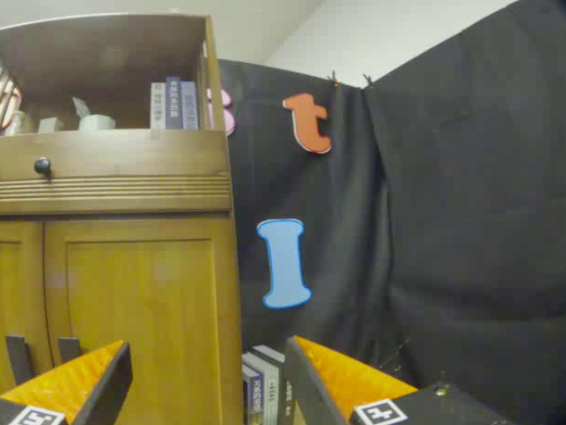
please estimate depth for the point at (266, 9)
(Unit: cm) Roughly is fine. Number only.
183
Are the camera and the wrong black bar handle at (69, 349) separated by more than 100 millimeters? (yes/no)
Yes
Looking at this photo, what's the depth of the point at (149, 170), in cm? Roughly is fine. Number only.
42
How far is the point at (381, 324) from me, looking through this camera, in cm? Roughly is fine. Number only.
95
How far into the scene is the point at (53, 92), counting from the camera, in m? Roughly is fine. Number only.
0.63
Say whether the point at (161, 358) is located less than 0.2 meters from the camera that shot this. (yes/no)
No
